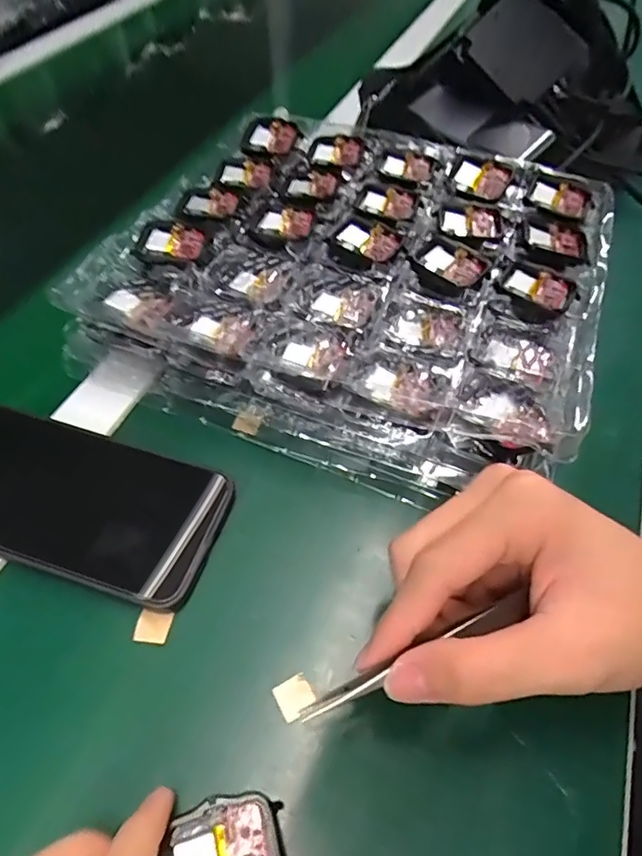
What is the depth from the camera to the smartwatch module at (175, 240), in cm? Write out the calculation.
Edge pixels: (137, 241), (207, 244)
True size across the line of sight ~ 4.5 cm
Size in the image = sqrt((207 - 137)**2 + (244 - 241)**2) = 70 px
Focal length ~ 530 px
Depth = focal length * true size / size in the image = 530 * 4.5 / 70 = 34.1 cm
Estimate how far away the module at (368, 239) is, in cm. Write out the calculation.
Edge pixels: (342, 227), (396, 252)
True size across the line of sight ~ 3.9 cm
Size in the image = sqrt((396 - 342)**2 + (252 - 227)**2) = 60 px
Depth = focal length * true size / size in the image = 530 * 3.9 / 60 = 34.5 cm
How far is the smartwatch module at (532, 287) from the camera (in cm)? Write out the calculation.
Edge pixels: (506, 273), (573, 300)
True size across the line of sight ~ 4.3 cm
Size in the image = sqrt((573 - 506)**2 + (300 - 273)**2) = 72 px
Depth = focal length * true size / size in the image = 530 * 4.3 / 72 = 31.7 cm
